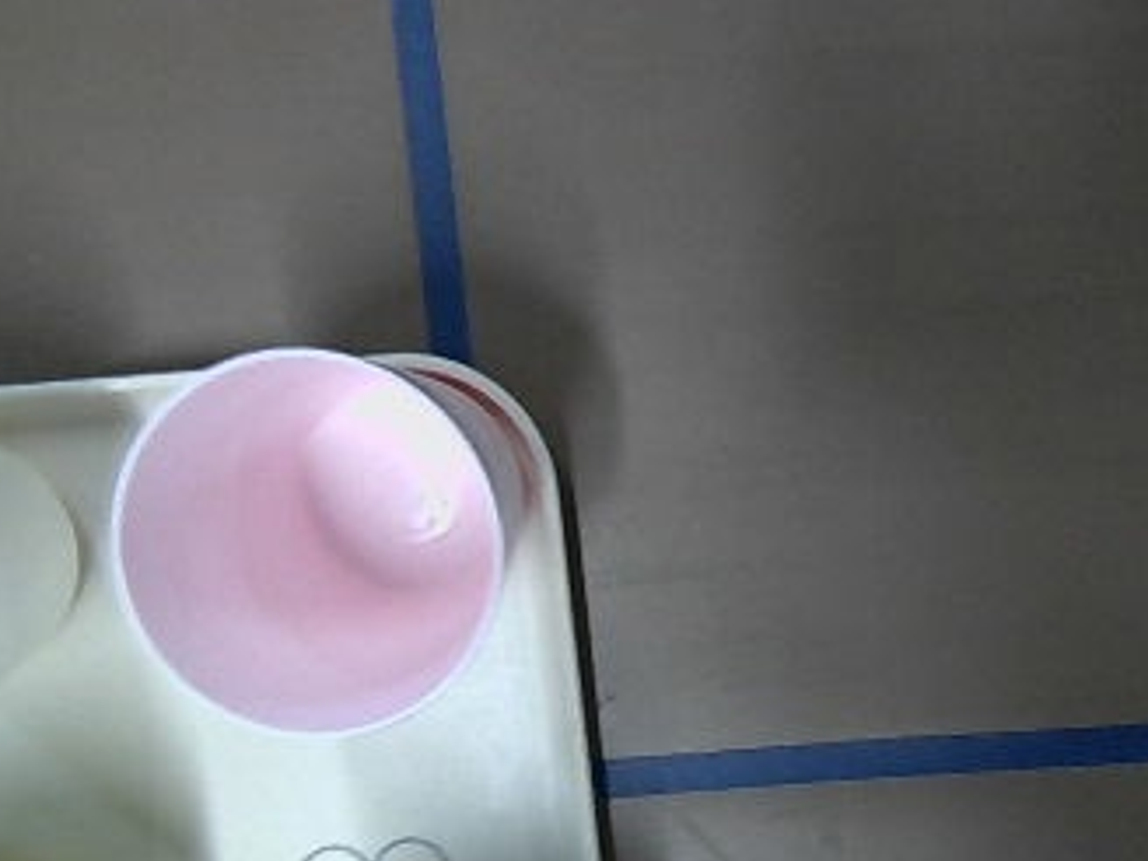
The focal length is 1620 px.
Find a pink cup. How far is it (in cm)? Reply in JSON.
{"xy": [306, 509], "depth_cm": 38.0}
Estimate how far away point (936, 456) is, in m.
0.382
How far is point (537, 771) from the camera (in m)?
0.391
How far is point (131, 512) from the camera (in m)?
0.329
